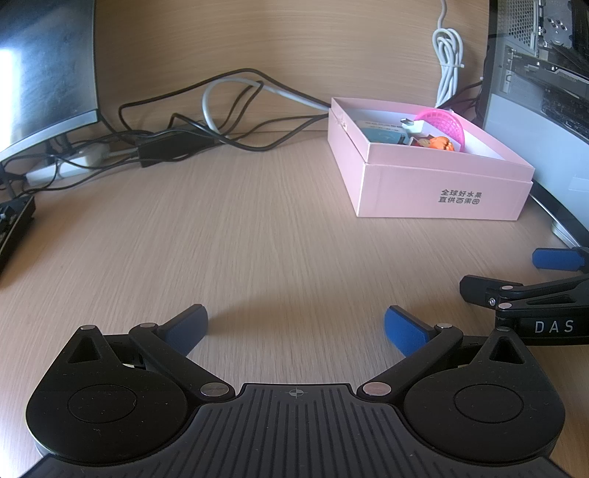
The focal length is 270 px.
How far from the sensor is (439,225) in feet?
0.766

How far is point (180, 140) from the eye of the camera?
33.7 cm

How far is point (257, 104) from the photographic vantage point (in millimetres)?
393

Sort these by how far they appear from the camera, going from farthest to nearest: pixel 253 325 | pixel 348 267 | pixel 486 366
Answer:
pixel 348 267 → pixel 253 325 → pixel 486 366

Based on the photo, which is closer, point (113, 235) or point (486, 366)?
point (486, 366)

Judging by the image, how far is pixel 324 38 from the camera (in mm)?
328

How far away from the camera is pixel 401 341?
0.387 feet

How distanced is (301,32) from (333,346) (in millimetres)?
415

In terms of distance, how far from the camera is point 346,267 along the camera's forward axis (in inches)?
7.58

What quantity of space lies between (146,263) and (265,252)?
0.311ft

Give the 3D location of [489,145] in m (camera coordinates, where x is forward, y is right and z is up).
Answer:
(0.277, 0.241, 0.134)

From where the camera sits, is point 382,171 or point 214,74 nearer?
point 382,171

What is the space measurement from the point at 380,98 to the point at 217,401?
46.9 cm

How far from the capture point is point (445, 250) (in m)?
0.206

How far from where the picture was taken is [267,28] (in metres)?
0.311

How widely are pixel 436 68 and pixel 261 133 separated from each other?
324 mm

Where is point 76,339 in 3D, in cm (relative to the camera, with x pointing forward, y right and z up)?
(7.1, -7.9, -3.2)

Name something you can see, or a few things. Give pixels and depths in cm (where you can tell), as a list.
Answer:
- power strip (69, 168): 32.0 cm
- orange pumpkin toy (440, 142): 28.0 cm
- pink cardboard box (437, 191): 22.4 cm
- pink mesh basket (441, 122)
- monitor (40, 74)
